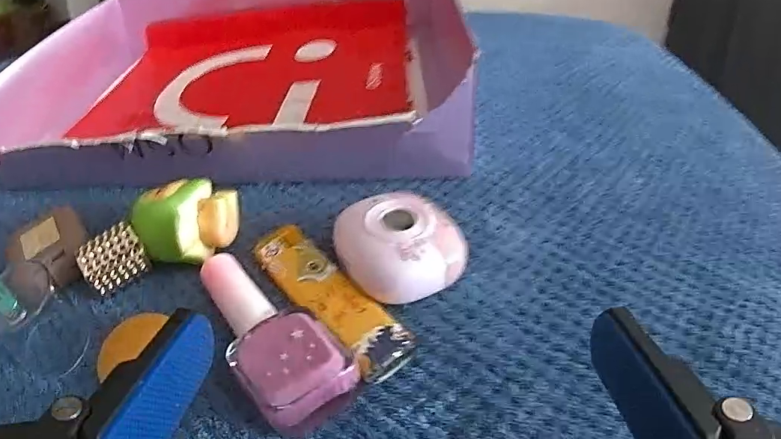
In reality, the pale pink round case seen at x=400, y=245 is 5 cm wide.
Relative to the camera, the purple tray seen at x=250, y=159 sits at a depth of 22 cm.
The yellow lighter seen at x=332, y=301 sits 16 cm from the camera.
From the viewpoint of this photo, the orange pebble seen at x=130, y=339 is 14 cm away.
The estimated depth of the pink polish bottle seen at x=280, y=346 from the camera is 14 cm.
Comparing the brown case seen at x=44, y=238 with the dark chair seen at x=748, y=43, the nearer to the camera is the brown case.
